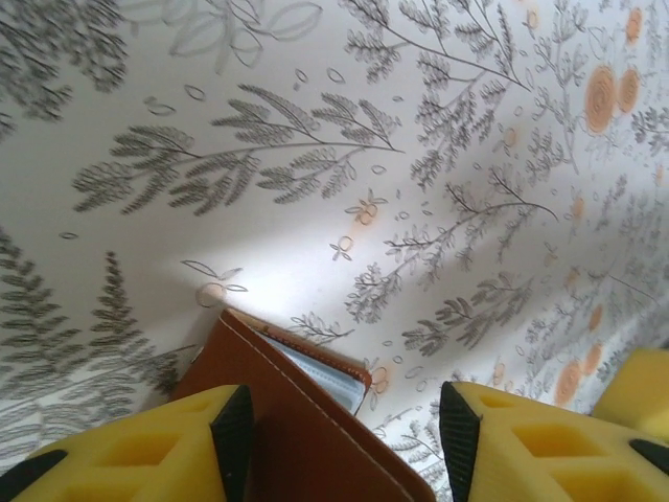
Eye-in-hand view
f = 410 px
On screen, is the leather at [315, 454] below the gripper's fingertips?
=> yes
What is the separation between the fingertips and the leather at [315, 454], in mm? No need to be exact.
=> 14 mm
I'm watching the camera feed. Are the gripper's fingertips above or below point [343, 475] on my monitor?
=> above
